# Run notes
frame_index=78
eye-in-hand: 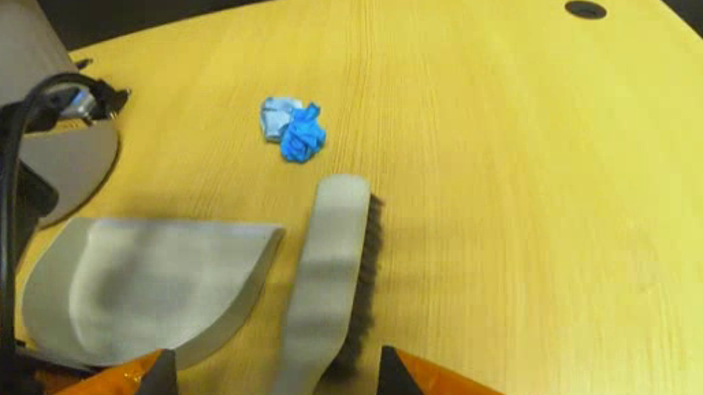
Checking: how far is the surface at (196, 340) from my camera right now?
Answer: 9.5 inches
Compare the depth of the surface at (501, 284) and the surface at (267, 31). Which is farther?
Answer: The surface at (267, 31)
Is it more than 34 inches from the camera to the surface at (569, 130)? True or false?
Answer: False
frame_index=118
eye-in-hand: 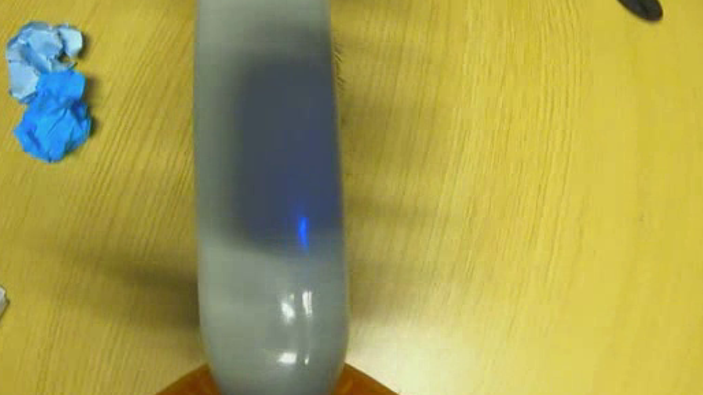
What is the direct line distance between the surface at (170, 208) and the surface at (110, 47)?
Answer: 4.4 inches
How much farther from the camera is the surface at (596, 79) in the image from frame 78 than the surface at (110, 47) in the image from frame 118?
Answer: 7.0 inches
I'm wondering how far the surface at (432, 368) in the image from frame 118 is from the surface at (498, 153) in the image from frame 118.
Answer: 5.1 inches
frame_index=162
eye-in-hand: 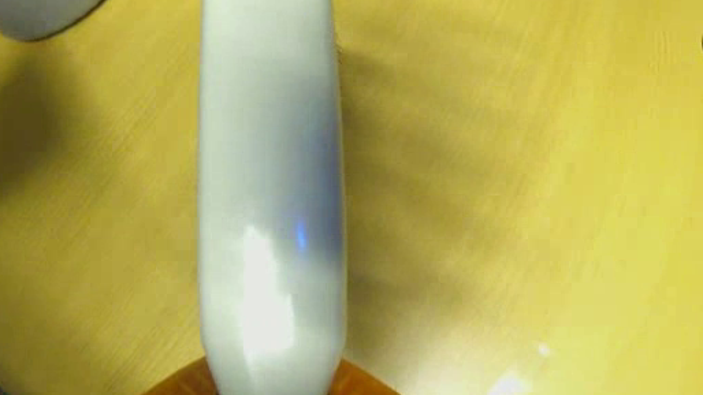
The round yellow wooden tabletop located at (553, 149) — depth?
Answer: 10.6 inches
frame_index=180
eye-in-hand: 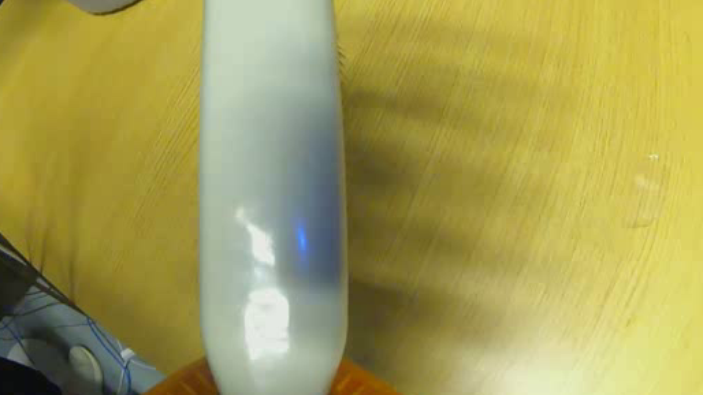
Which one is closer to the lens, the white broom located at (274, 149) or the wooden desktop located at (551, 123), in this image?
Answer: The white broom
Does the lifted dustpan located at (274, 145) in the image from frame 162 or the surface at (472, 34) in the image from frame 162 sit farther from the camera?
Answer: The surface at (472, 34) in the image from frame 162
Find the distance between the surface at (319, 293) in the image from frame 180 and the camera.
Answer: 3.9 inches
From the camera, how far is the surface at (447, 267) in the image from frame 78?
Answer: 11.3 inches
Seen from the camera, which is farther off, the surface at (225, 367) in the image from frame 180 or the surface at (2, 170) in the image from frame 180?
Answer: The surface at (2, 170) in the image from frame 180
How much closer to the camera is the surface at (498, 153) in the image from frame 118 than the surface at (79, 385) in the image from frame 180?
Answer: 31.0 inches
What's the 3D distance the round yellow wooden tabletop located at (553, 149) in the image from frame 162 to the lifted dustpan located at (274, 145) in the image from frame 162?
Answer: 9.1 inches
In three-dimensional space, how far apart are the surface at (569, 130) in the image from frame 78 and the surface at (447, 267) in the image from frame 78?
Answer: 7.2 inches
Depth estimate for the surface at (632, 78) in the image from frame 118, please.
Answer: 9.5 inches
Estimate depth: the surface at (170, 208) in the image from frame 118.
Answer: 7.8 inches
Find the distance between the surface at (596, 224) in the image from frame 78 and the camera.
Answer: 11.3 inches
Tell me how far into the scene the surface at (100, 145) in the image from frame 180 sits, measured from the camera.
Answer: 13.6 inches
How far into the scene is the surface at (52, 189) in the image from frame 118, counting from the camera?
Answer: 7.4 inches
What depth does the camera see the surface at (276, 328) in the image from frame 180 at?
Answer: 3.7 inches
